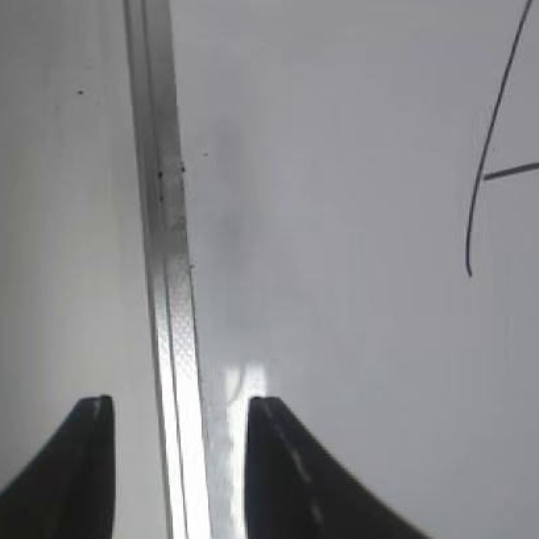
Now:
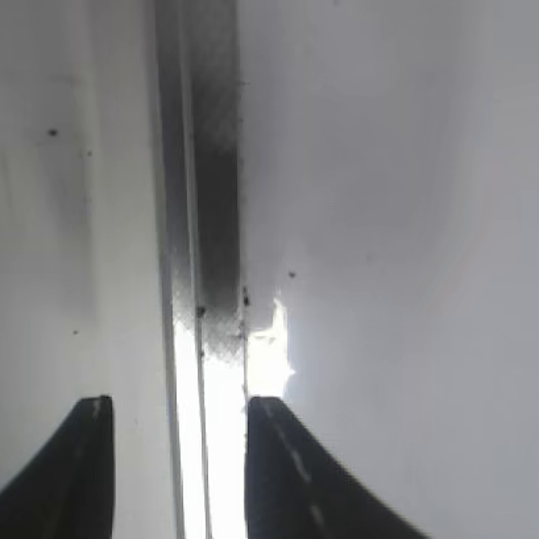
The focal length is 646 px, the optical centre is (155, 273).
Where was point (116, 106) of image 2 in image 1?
[116, 77]
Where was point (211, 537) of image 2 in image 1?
[171, 319]
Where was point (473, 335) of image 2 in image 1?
[303, 190]
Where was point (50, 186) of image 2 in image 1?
[83, 118]
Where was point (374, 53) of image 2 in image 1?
[237, 49]
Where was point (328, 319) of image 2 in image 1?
[227, 183]
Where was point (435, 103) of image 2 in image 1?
[268, 72]
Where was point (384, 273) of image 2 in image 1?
[253, 157]
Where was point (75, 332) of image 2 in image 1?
[94, 197]
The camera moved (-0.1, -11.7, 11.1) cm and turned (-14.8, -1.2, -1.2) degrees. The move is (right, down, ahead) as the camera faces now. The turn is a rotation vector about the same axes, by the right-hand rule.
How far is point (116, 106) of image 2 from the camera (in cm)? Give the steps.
Same point in image 1: (116, 77)
Lens distortion: small
Without the rotation = (116, 77) rotated by (14.8, 1.2, 1.2) degrees = (132, -126)
Disparity in y = -126 - 106 = -232 px
Pixels from centre = -126 - 273 = -399 px
Depth = (focal length × move down - pixels from centre × move ahead) / disparity = (646 × (-11.7) - (-399) × 11.1) / (-232) = (-7558.2 - (-4428.9)) / (-232) = -3129.3 / (-232) = 13.5 cm
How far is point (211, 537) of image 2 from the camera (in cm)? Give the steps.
Same point in image 1: (171, 319)
Lens distortion: small
Without the rotation = (171, 319) rotated by (14.8, 1.2, 1.2) degrees = (186, 151)
Disparity in y = 151 - 537 = -386 px
Pixels from centre = 151 - 273 = -122 px
Depth = (focal length × move down - pixels from centre × move ahead) / disparity = (646 × (-11.7) - (-122) × 11.1) / (-386) = (-7558.2 - (-1354.2)) / (-386) = -6204 / (-386) = 16.1 cm
